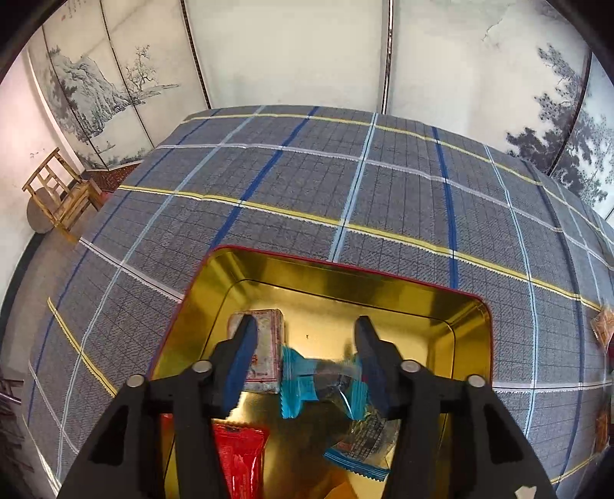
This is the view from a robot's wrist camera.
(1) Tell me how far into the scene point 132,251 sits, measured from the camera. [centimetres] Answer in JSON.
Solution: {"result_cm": 20.8}
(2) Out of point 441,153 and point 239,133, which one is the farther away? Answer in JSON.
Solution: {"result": "point 239,133"}
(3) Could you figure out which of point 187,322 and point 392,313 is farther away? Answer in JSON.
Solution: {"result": "point 392,313"}
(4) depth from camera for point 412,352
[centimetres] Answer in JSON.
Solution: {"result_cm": 14.4}
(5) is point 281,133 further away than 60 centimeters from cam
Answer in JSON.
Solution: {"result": false}
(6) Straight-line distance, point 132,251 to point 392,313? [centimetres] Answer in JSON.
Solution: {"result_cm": 25.9}
